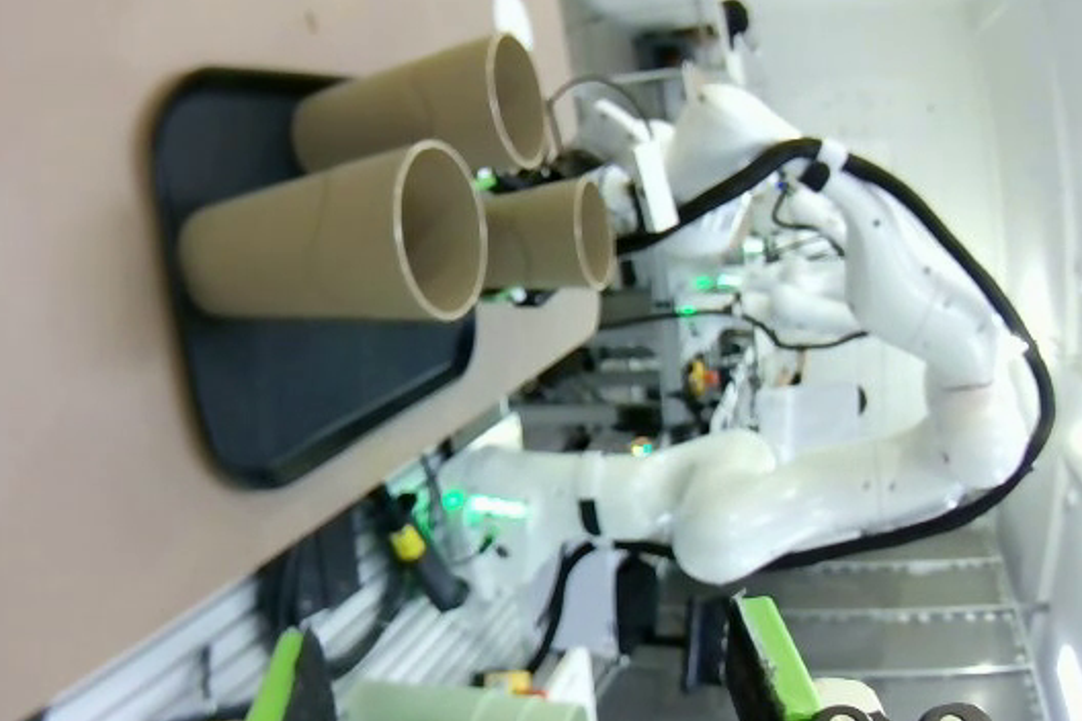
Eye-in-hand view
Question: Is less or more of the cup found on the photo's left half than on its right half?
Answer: More

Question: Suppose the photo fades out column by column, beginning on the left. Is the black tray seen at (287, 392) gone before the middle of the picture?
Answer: Yes

